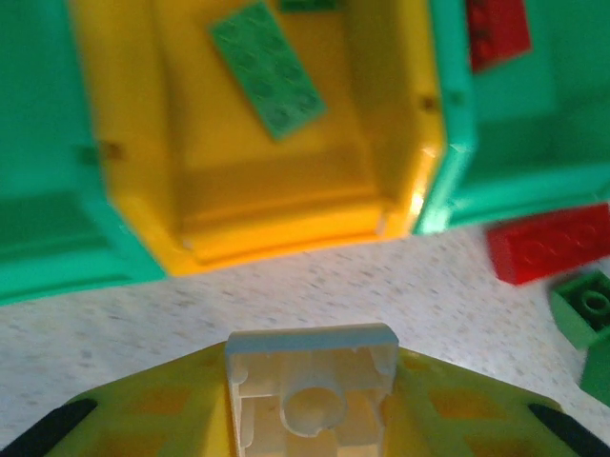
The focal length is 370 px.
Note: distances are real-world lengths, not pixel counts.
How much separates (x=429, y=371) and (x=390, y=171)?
4.34 inches

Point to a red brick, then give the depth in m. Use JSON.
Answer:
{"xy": [496, 33], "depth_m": 0.180}

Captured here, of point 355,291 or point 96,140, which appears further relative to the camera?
point 355,291

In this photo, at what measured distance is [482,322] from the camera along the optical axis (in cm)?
23.1

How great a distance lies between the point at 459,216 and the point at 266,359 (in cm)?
13.9

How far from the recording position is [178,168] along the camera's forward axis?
19.8cm

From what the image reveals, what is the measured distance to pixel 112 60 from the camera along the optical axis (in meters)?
0.13

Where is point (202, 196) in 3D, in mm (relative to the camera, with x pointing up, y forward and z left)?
(17, 202, 56)

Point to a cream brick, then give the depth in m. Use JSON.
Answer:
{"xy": [311, 390], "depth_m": 0.079}

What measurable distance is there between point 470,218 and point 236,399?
0.15 meters

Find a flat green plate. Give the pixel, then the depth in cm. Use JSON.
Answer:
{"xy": [267, 67], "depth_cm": 18.2}

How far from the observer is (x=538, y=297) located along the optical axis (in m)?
0.23

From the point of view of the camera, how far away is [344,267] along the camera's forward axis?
0.22 meters

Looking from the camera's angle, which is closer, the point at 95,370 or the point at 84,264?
the point at 84,264

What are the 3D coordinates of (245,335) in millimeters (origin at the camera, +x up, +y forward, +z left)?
(-24, 82, 13)

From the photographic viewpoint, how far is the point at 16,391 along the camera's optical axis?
208 millimetres

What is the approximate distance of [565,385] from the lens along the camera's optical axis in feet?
0.79

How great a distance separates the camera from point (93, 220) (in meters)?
0.14

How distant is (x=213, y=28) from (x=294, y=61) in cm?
4.2

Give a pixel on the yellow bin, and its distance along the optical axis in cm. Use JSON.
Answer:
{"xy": [286, 209], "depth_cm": 17.5}
